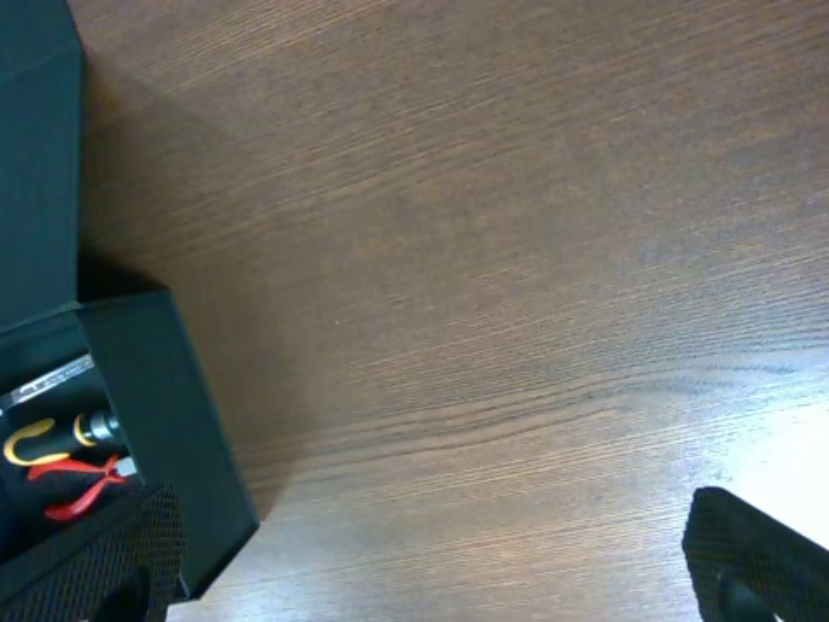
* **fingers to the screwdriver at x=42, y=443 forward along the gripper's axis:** 23.7 cm
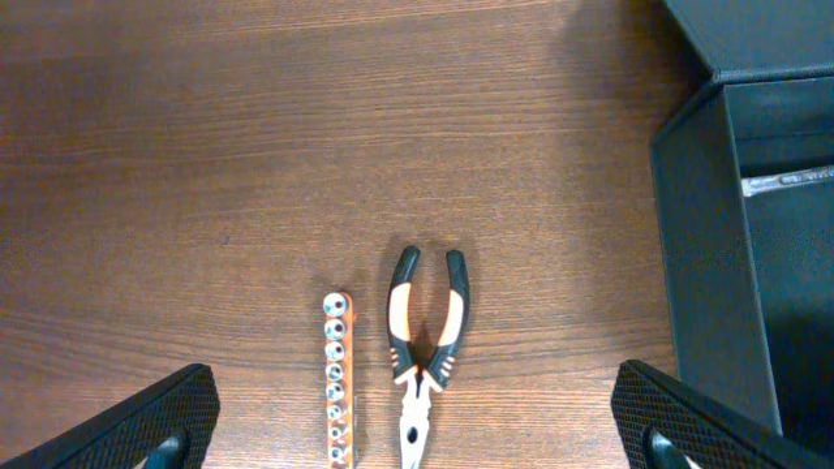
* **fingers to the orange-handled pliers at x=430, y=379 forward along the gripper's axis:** 13.1 cm
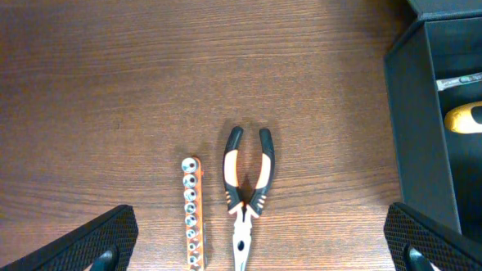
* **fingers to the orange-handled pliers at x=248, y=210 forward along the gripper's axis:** 13.3 cm
